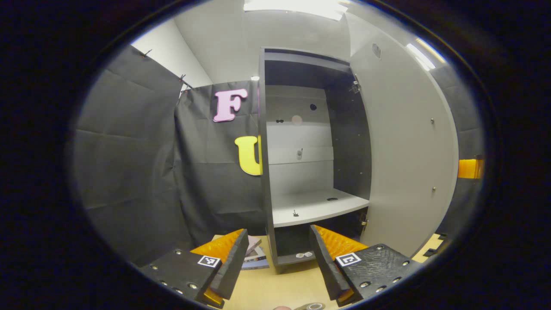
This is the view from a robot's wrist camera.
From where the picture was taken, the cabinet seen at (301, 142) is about 68.8 centimeters away.
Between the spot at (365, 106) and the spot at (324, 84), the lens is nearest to the spot at (365, 106).
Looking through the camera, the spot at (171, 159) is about 82.5 centimeters away.
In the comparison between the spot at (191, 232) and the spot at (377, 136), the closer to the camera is the spot at (377, 136).
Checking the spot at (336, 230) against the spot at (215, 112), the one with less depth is the spot at (336, 230).
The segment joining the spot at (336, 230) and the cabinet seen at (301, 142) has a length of 55.0 centimeters.
